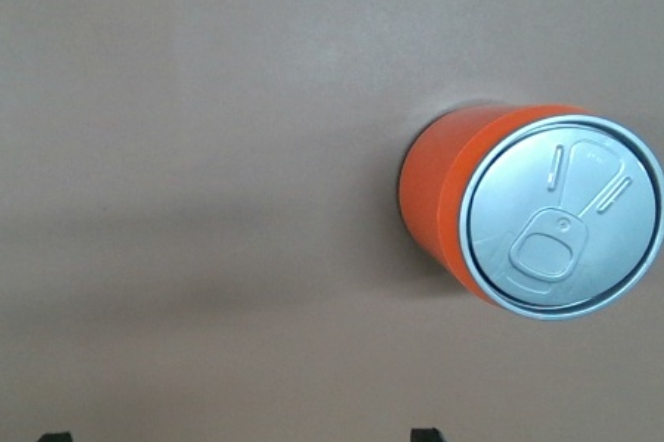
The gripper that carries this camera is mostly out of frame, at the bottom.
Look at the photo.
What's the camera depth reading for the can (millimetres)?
~450 mm
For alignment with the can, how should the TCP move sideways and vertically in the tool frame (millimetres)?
Right by 217 mm, then up by 48 mm
